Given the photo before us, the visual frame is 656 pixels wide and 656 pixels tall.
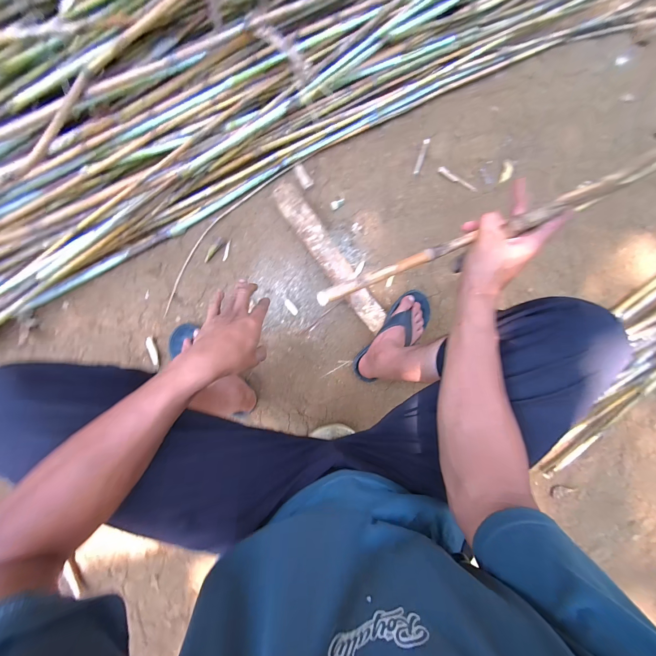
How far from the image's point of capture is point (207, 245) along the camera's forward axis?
2.417 ft

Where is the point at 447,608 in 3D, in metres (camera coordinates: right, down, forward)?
(0.089, 0.210, 0.207)

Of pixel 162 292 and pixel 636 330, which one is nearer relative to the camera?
pixel 162 292

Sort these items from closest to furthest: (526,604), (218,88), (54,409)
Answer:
(526,604) < (54,409) < (218,88)

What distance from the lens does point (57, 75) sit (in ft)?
1.832

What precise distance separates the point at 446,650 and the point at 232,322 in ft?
1.133

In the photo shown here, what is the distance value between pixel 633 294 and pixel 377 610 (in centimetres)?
125.7

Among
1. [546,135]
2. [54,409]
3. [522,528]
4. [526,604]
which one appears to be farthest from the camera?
[546,135]

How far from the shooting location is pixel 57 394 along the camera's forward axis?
31.9 cm

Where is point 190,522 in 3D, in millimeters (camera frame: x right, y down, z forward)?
(-170, 241, 342)

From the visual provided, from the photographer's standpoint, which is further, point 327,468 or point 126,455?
point 327,468

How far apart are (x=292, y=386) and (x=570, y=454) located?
0.856 meters

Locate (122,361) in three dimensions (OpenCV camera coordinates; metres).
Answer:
(-0.536, 0.088, 0.722)

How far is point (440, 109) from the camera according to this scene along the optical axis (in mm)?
850

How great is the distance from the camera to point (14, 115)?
0.562 meters

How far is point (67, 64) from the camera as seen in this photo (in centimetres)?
56.2

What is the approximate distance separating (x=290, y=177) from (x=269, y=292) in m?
0.336

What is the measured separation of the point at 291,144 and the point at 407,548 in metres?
0.862

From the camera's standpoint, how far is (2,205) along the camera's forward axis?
1.932 feet

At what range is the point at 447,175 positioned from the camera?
839 mm

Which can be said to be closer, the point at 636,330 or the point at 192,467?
the point at 192,467

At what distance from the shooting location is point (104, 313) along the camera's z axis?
2.345ft

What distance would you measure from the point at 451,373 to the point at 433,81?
35.67 inches
